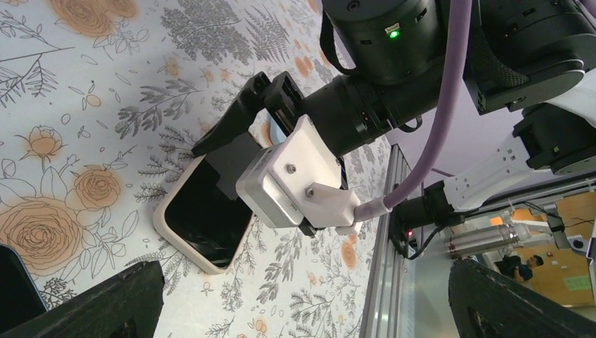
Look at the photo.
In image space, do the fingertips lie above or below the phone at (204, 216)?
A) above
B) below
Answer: B)
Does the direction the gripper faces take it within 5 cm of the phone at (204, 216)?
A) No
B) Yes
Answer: A)
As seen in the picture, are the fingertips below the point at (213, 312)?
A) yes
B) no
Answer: B)
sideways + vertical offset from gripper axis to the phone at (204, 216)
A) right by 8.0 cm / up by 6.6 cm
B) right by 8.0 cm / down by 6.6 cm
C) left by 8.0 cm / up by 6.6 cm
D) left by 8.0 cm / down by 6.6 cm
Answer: D)
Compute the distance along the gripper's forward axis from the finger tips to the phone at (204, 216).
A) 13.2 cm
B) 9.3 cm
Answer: A)
